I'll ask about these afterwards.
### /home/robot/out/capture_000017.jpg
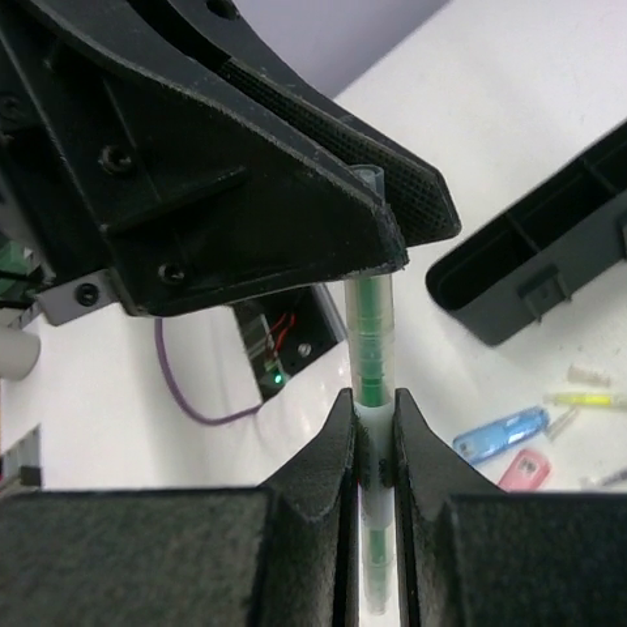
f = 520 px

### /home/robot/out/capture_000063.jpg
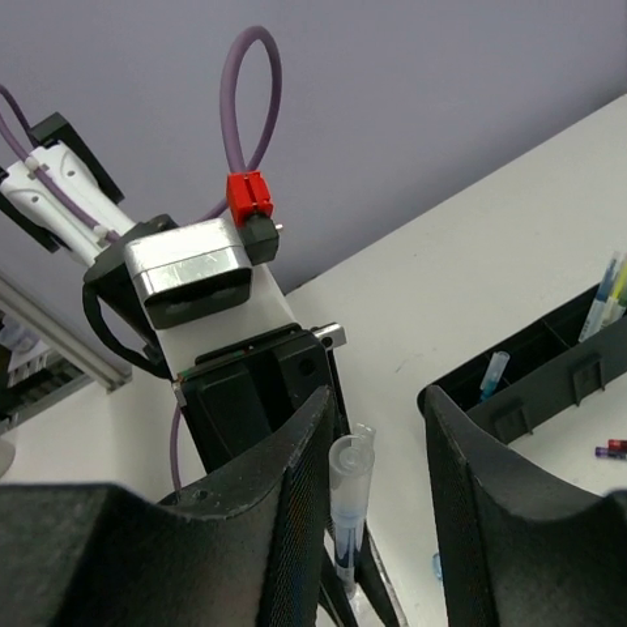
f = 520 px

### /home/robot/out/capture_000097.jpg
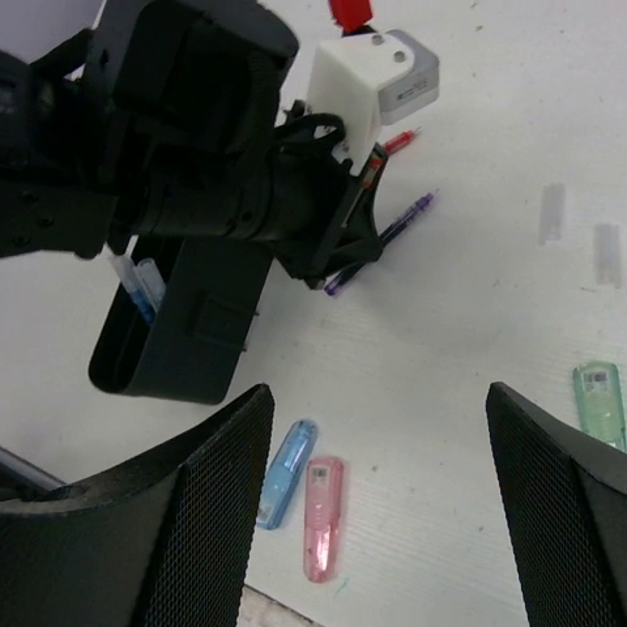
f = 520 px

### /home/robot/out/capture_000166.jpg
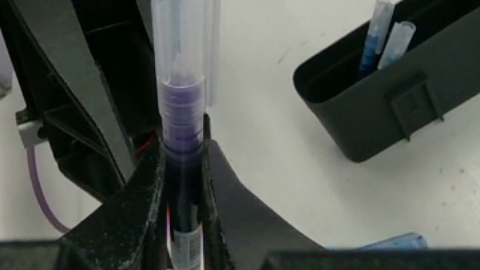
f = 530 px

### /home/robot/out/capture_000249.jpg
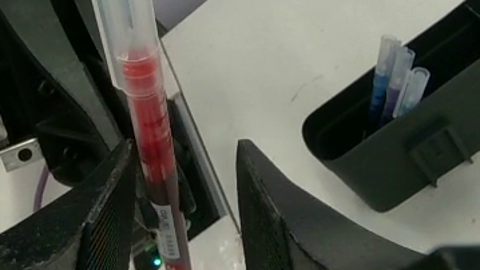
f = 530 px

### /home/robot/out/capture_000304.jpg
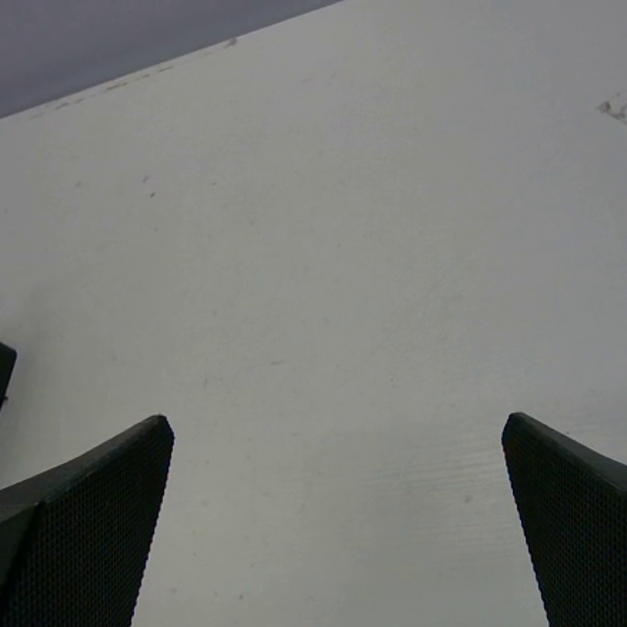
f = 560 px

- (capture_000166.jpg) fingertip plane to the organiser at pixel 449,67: 7 inches
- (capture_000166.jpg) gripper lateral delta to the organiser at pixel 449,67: 8 inches to the right
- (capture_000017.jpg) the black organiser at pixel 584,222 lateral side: Right
